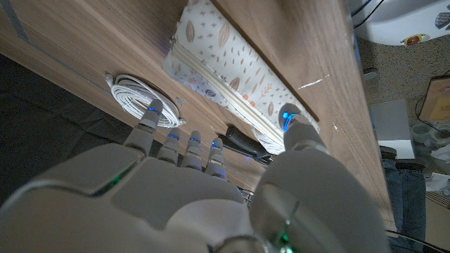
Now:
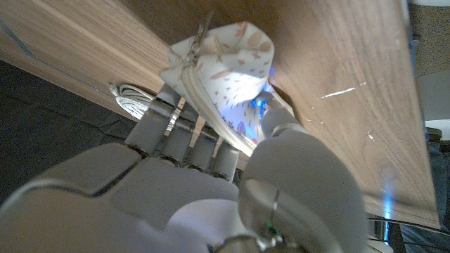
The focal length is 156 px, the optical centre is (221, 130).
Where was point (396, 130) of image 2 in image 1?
[353, 119]
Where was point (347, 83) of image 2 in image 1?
[316, 75]
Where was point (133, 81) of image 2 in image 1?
[134, 71]
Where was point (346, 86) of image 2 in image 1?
[316, 78]
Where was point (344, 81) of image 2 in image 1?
[314, 73]
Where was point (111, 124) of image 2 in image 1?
[93, 122]
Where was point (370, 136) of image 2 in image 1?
[335, 127]
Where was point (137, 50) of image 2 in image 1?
[146, 39]
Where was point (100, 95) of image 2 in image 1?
[90, 88]
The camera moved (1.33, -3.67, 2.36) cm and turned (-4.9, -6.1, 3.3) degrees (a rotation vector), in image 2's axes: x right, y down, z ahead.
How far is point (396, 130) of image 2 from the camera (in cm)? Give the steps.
Same point in image 1: (353, 119)
Lens distortion: small
Corrected for the turn = (353, 119) rotated by (4.9, 6.1, -3.3) degrees = (385, 95)
Parallax in y = 95 − 130 = -35 px
Pixels from centre = 95 − 130 = -35 px
Depth = (focal length × move down − pixels from centre × move ahead) / parallax = (156 × (-3.67) − (-35) × 2.36) / (-35) = (-572.52 − (-82.6)) / (-35) = -489.92 / (-35) = 14.0 cm
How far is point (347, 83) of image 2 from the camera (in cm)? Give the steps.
Same point in image 1: (316, 75)
Lens distortion: small
Corrected for the turn = (316, 75) rotated by (4.9, 6.1, -3.3) degrees = (341, 48)
Parallax in y = 48 − 83 = -35 px
Pixels from centre = 48 − 130 = -82 px
Depth = (focal length × move down − pixels from centre × move ahead) / parallax = (156 × (-3.67) − (-82) × 2.36) / (-35) = (-572.52 − (-193.52)) / (-35) = -379 / (-35) = 10.8 cm
